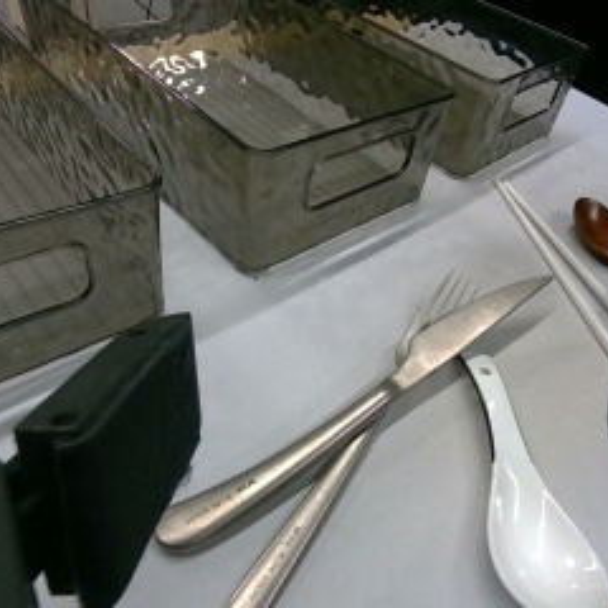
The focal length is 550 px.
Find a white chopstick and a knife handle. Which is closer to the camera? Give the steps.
White chopstick: pixel (530, 224), depth ≈ 38.4 cm
Knife handle: pixel (196, 520), depth ≈ 19.9 cm
Comparison: 19.9 < 38.4
Closer to the camera: knife handle
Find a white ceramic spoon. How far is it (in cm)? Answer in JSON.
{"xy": [545, 563], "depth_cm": 20.0}
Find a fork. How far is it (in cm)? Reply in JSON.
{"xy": [312, 507], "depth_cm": 21.1}
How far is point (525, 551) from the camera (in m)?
0.203
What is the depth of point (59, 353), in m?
0.234
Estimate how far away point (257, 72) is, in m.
0.455
